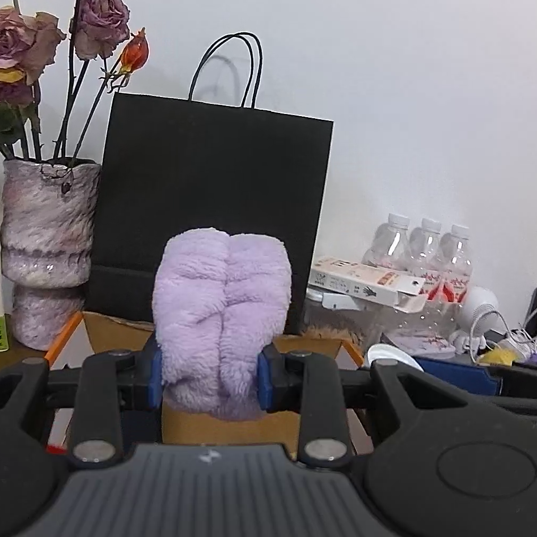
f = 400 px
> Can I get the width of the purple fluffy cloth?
4.4 centimetres
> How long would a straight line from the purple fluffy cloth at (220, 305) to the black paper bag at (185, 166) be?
31.7 centimetres
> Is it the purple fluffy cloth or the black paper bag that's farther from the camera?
The black paper bag
